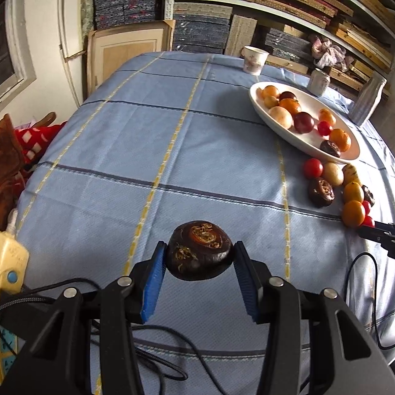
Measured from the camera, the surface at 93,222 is 0.175 meters away.
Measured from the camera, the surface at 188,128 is 0.268 meters away.
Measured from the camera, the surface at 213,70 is 0.434 meters away.
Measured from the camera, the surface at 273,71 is 0.498 meters away.
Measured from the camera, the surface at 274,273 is 0.165 meters away.
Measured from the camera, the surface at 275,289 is 0.072 meters away.
